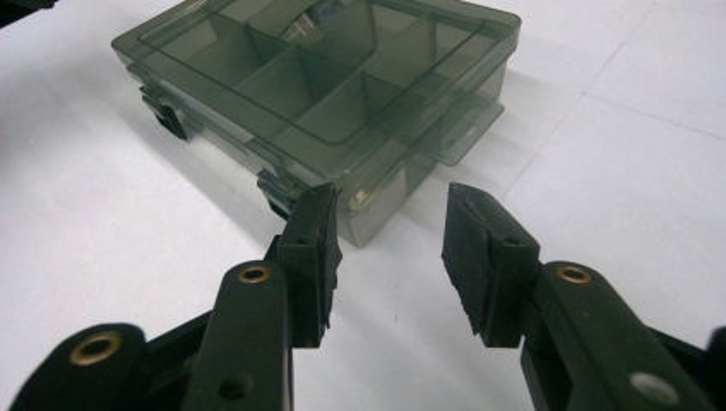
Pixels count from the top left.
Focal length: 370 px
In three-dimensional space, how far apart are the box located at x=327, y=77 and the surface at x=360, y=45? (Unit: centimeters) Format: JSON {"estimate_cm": 5.4}
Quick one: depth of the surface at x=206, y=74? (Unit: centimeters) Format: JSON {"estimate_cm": 19.2}
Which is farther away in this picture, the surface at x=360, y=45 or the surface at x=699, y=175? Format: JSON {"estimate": "surface at x=360, y=45"}
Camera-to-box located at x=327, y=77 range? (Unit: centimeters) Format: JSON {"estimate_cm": 20.5}
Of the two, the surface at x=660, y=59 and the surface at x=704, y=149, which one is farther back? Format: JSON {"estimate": "surface at x=660, y=59"}
